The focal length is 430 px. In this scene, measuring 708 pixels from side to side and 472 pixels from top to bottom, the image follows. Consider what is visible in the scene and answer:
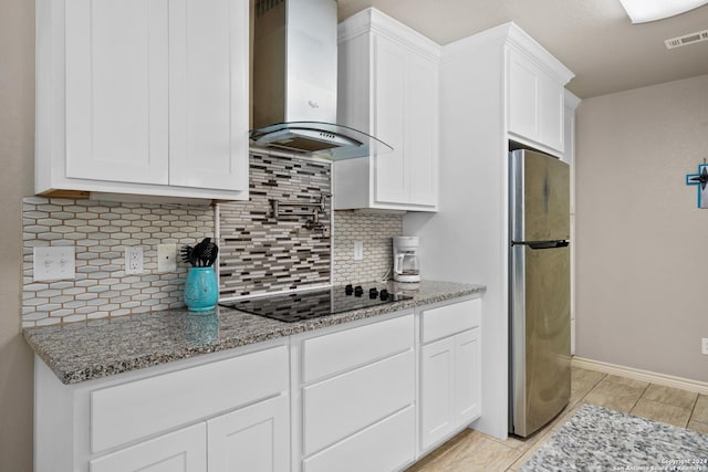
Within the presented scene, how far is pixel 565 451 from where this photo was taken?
2.17 feet

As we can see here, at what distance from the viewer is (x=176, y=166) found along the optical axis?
60.6 inches

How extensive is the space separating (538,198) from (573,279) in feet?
5.62

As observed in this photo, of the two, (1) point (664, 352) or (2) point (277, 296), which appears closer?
(2) point (277, 296)

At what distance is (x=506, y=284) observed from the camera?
251 cm

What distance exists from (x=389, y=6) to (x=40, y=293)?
6.80ft

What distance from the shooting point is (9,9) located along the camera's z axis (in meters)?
1.49

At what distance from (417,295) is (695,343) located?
2.62m

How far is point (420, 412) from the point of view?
7.09 ft

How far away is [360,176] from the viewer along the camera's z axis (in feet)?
7.91

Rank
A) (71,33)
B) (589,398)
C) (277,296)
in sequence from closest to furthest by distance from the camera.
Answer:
(71,33) < (277,296) < (589,398)

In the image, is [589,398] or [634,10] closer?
[634,10]

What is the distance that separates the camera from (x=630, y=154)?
3.60 meters

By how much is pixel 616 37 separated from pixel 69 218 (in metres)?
3.08

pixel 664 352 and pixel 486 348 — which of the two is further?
pixel 664 352

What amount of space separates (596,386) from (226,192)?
10.8 ft

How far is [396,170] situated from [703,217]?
255 cm

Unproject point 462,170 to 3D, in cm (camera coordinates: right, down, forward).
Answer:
(68, -41, 268)

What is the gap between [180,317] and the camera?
1.68 metres

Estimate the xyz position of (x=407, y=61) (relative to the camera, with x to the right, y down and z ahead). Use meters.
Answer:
(0.32, -1.04, 2.55)

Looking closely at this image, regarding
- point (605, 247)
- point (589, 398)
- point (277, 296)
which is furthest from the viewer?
point (605, 247)

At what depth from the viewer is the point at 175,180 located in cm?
154

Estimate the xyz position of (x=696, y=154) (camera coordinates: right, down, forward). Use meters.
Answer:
(2.64, -0.63, 3.29)
